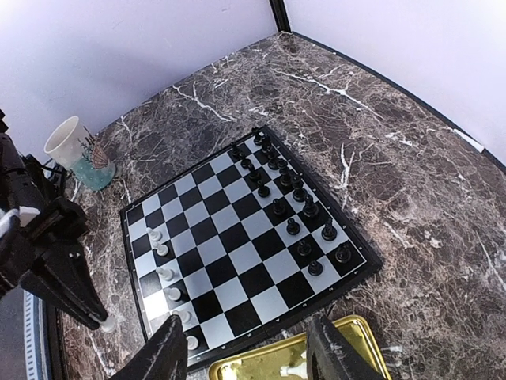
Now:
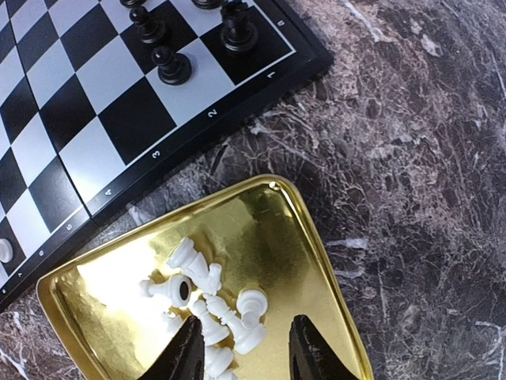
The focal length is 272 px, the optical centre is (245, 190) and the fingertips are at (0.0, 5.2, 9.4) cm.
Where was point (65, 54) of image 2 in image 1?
[255, 250]
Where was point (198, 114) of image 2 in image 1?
[325, 289]
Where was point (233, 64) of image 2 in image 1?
[340, 267]
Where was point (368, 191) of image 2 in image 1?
[401, 322]
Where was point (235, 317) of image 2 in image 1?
out of view
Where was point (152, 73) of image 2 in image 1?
[304, 269]
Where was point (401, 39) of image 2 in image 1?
[418, 244]
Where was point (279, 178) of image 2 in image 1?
[358, 317]
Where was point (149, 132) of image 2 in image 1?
[301, 295]
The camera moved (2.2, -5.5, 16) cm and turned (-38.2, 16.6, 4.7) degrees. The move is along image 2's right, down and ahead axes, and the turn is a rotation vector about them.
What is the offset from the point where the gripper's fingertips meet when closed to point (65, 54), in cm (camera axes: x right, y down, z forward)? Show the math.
Same point in image 1: (255, 250)
Lens distortion: too large to triangulate
Depth ≈ 11.7 cm
Right of the camera ≈ -10.3 cm
Down from the camera ≈ -7.7 cm
From the fingertips = (right, down, depth) − fingertips = (-10.3, -7.7, 11.7) − (0.0, 5.2, 9.4) = (-10.3, -12.9, 2.3) cm
Between the fingers? no
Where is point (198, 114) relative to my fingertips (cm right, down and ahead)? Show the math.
Same point in image 1: (325, 289)
Lens distortion: too large to triangulate
Depth ≈ 11.6 cm
Right of the camera ≈ -2.1 cm
Down from the camera ≈ -3.4 cm
From the fingertips = (right, down, depth) − fingertips = (-2.1, -3.4, 11.6) − (0.0, 5.2, 9.4) = (-2.1, -8.6, 2.2) cm
Between the fingers? no
